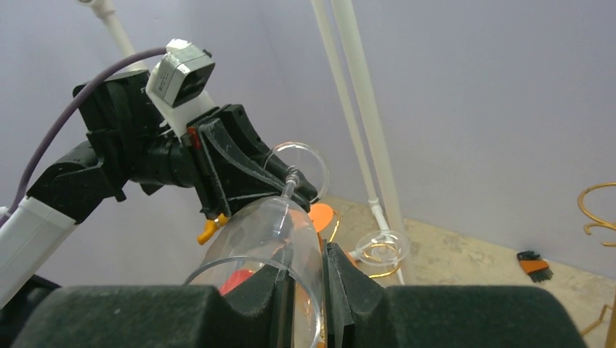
[request] I want to know how far the spot at pixel column 221, row 174 is from the spot at pixel column 575, row 234. [centimetres] Roughly is fine. Don't use digits.
[reply] Sixty-nine centimetres.
[request] I want to know how far the spot at pixel column 62, row 40 is from the spot at pixel column 477, row 56. [centimetres] Roughly is fine. Don't use digits.
[reply] Eighty centimetres.
[request] I want to know how far the spot at pixel column 30, row 122 is from the spot at pixel column 470, row 181. [centimetres] Roughly is fine. Don't use digits.
[reply] Ninety-three centimetres.
[request] Next: the spot at pixel column 221, row 174 or the spot at pixel column 575, row 234, which is closer to the camera?
[reply] The spot at pixel column 221, row 174.
[request] Estimate the camera's range to the spot at pixel column 62, row 40. [centimetres] Roughly is fine. Don't use digits.
[reply] Sixty-two centimetres.
[request] Is the spot at pixel column 531, row 224 more in the foreground than the spot at pixel column 477, row 56?
[reply] No.
[request] Estimate how far from the lens the spot at pixel column 30, row 122 is. [centimetres] Roughly is fine. Don't use digits.
[reply] Sixty-one centimetres.
[request] Depth of the spot at pixel column 470, row 181 from the viewer in centimetres? Roughly is fine. Don't use digits.
[reply] Seventy-two centimetres.
